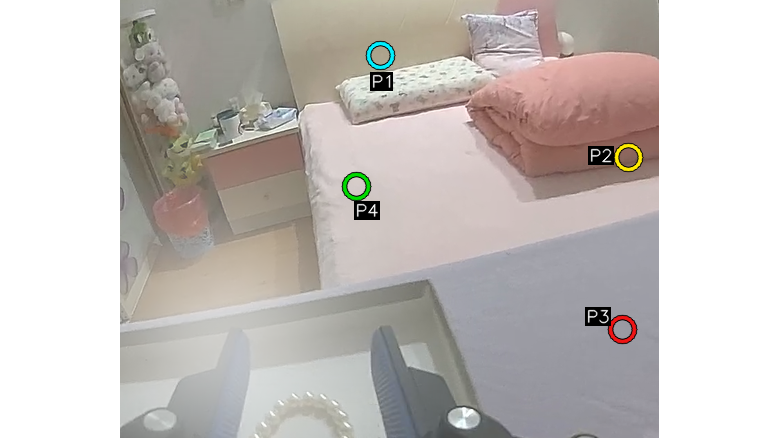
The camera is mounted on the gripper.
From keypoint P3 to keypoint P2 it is 100.2 cm.
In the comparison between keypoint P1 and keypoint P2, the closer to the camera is keypoint P2.
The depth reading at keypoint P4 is 120.9 cm.
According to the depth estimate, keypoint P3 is 25.8 cm from the camera.
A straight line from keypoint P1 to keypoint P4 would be 102.6 cm long.
